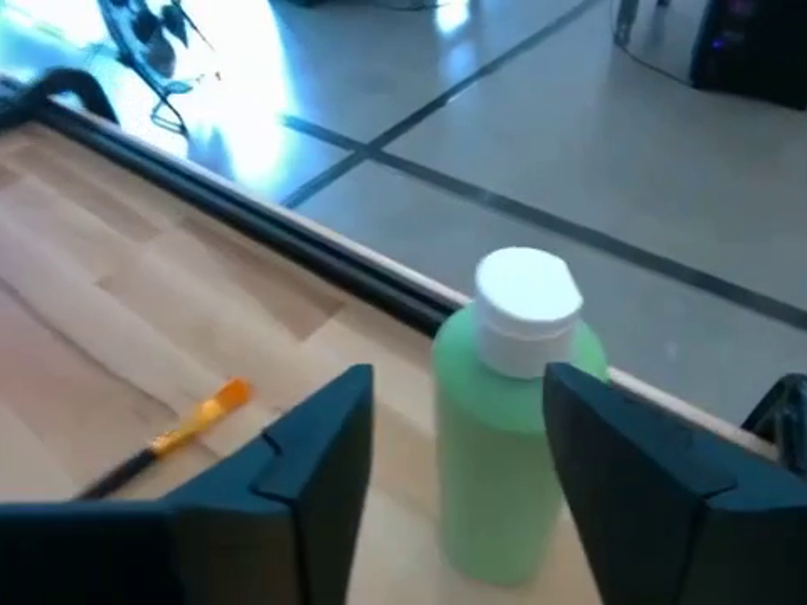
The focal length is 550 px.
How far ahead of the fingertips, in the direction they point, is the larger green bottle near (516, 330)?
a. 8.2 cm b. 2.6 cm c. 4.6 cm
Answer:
b
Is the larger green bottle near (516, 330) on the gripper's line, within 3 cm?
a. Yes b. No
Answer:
a
